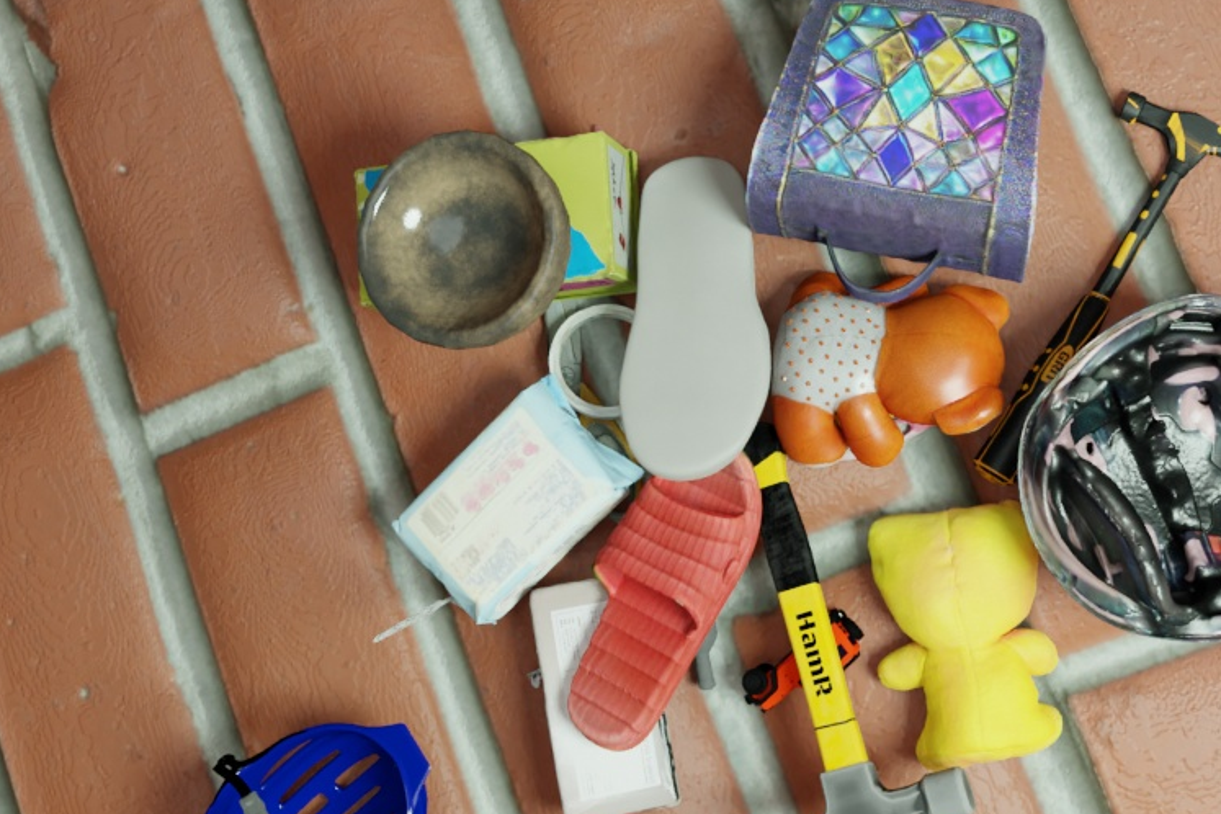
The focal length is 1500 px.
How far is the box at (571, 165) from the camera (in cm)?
120.4
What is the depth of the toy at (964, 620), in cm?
110.3
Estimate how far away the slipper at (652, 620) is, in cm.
111.0
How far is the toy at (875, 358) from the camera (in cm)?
112.1
